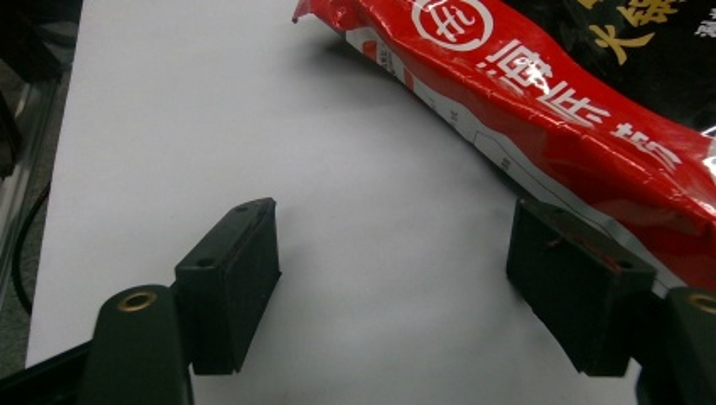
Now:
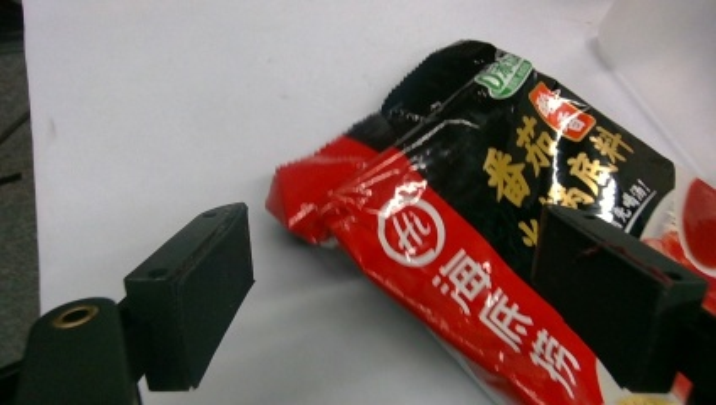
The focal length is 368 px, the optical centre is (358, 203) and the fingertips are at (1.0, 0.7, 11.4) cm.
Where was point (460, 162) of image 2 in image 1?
out of view
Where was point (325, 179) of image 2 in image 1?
out of view
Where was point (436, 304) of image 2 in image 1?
[485, 81]
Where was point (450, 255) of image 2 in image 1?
[499, 45]
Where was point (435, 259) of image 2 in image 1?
[480, 47]
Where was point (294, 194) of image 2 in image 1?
out of view
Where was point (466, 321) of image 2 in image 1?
[525, 99]
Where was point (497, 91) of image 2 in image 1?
out of view
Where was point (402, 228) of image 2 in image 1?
[441, 19]
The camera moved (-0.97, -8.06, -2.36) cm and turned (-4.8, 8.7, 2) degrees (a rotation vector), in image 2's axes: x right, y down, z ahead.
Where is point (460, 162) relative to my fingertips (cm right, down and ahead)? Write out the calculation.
Same point in image 1: out of view, so can't triangulate
Depth by eye ≈ 15.2 cm
Right of the camera = (x − centre x) × depth ÷ focal length = (460 − 358) × 15.2 ÷ 368 = 4.2 cm
Down from the camera = (y − centre y) × depth ÷ focal length = (162 − 203) × 15.2 ÷ 368 = -1.7 cm
From the fingertips = (right, down, depth) − fingertips = (4.2, -1.7, 15.2) − (1.0, 0.7, 11.4) = (3.2, -2.4, 3.8) cm
Is that point where the fingertips would close? no
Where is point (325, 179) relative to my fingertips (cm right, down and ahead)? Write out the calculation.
Same point in image 1: out of view, so can't triangulate
Depth by eye ≈ 14.5 cm
Right of the camera = (x − centre x) × depth ÷ focal length = (325 − 358) × 14.5 ÷ 368 = -1.3 cm
Down from the camera = (y − centre y) × depth ÷ focal length = (179 − 203) × 14.5 ÷ 368 = -0.9 cm
From the fingertips = (right, down, depth) − fingertips = (-1.3, -0.9, 14.5) − (1.0, 0.7, 11.4) = (-2.3, -1.6, 3.1) cm
Is that point where the fingertips would close? no
